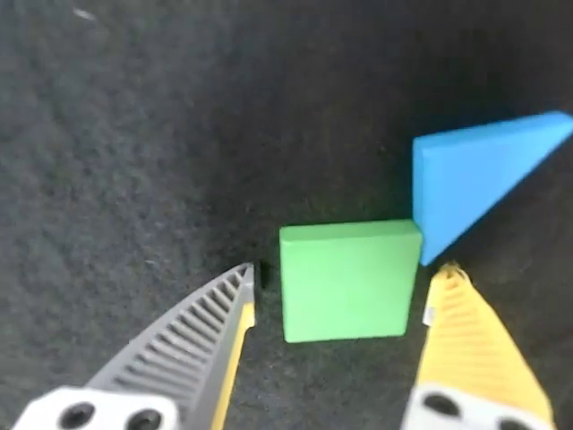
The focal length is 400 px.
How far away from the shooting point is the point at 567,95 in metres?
0.10

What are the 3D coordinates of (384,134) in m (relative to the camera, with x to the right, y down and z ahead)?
(0.026, -0.021, 0.105)

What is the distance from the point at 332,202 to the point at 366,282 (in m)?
0.03

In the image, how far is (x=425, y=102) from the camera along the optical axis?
10.2 cm

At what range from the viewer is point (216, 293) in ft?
0.35

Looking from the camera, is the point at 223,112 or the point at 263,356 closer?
the point at 223,112

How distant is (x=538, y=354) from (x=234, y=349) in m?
0.12

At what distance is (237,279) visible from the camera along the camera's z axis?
0.12m

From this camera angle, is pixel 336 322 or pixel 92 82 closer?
pixel 92 82

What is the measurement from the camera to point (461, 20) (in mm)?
94

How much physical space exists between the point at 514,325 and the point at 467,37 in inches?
3.91

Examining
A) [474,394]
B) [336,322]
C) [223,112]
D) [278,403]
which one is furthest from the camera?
[278,403]

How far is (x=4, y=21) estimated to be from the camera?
90 millimetres

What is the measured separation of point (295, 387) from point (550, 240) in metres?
0.10

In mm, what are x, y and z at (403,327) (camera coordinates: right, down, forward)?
(38, 37, 131)

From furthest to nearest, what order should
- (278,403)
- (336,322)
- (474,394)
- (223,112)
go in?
(278,403)
(336,322)
(223,112)
(474,394)

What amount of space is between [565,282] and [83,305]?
0.15m

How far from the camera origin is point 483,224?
12.1 cm

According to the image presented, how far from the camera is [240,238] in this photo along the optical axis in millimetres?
120

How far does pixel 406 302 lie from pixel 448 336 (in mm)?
31

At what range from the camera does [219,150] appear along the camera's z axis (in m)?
0.11

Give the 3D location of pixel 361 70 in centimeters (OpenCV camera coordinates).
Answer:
(1.8, -3.4, 9.7)

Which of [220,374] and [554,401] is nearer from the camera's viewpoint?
[220,374]
